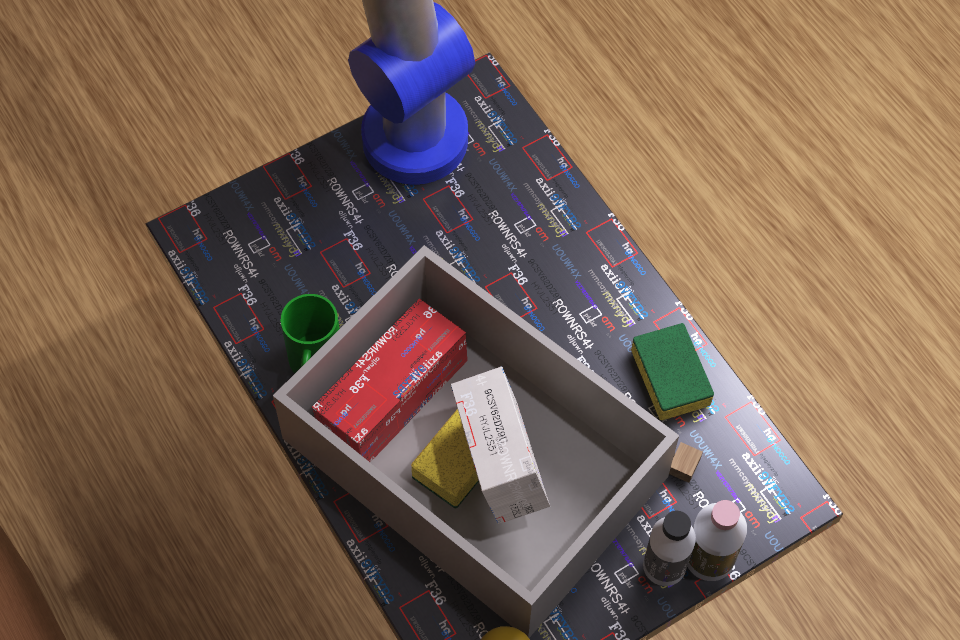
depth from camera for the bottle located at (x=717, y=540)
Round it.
It's roughly 1.9 meters from the lens.

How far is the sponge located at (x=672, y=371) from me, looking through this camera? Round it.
Estimated at 2.0 meters.

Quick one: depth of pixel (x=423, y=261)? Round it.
That's 2.0 meters.

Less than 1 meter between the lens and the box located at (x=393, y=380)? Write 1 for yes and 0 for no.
0

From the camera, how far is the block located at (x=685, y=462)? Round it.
2.0 meters from the camera.

